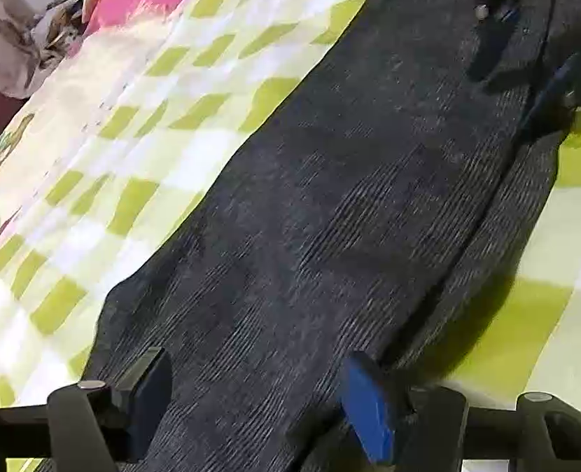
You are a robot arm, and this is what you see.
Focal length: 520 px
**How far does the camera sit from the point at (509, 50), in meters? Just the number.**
0.239

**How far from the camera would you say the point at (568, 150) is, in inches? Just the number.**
8.5

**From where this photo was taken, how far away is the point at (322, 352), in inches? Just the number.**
8.0

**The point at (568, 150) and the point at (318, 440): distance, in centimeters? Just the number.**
16.8

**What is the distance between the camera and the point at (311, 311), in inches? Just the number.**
8.5

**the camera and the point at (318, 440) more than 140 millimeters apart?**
Yep.

